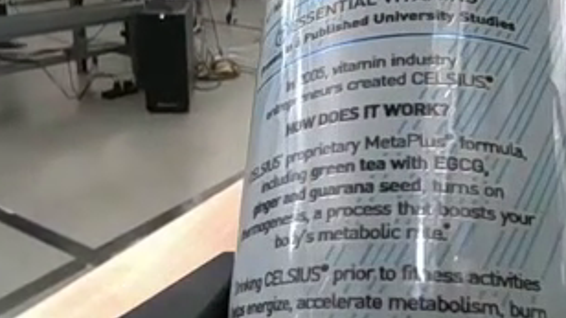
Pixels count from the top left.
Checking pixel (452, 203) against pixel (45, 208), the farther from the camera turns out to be pixel (45, 208).
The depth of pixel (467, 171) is 7 cm.
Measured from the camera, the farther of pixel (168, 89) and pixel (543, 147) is pixel (168, 89).
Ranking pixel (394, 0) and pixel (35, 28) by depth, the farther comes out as pixel (35, 28).
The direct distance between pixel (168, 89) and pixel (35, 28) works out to 72 cm.
